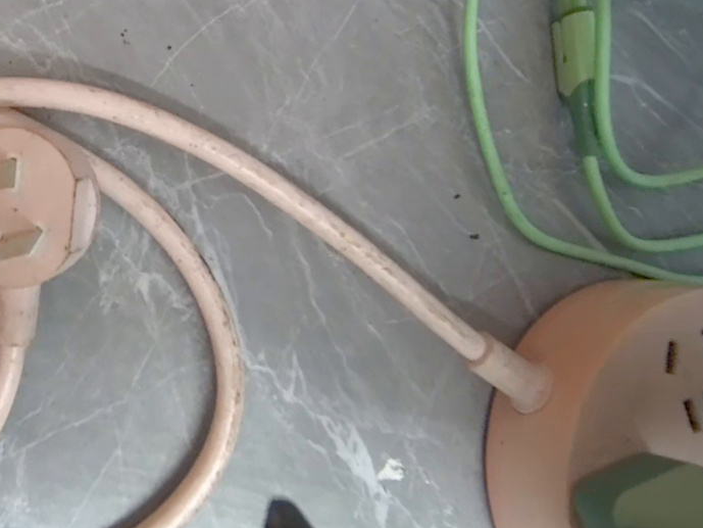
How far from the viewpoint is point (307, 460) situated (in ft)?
0.676

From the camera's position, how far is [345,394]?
0.211m

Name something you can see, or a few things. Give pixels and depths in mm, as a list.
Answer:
- strip [620, 388]: 215 mm

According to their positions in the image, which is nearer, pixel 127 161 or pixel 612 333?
pixel 127 161

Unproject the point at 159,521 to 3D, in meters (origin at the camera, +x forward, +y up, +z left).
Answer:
(0.180, -0.062, 0.049)

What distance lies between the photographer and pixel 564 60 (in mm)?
235

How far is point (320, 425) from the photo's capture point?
0.208m

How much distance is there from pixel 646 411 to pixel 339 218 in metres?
0.086

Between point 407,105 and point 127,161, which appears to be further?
point 407,105

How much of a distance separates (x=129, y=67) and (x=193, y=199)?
39mm

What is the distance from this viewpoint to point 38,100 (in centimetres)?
15.6

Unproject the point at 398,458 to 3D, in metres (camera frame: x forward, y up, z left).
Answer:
(0.219, -0.049, -0.009)

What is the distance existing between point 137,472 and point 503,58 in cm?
15.8

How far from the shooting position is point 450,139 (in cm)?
22.6

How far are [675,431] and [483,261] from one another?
2.21 inches

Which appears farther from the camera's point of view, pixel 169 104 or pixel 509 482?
pixel 509 482

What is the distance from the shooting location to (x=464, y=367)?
0.228 m

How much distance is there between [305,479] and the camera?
0.675ft
